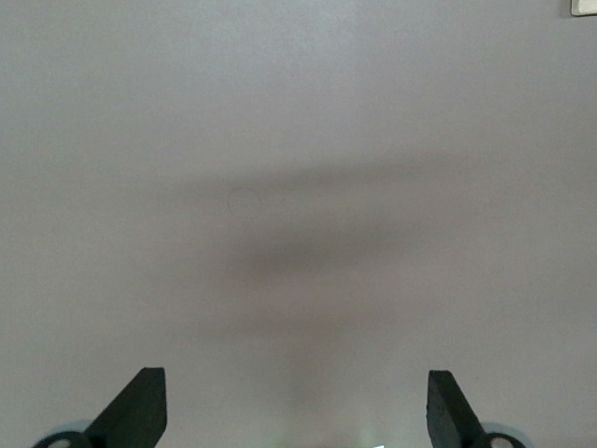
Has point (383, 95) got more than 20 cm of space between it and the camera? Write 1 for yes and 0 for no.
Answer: 1
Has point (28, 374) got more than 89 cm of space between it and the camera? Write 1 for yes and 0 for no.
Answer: 0
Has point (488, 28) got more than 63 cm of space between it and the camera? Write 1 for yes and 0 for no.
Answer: 0
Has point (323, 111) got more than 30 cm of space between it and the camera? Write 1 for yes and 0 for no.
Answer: 1
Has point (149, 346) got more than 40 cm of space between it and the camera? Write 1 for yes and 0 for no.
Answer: 1
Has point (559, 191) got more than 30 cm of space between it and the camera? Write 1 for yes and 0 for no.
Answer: 1
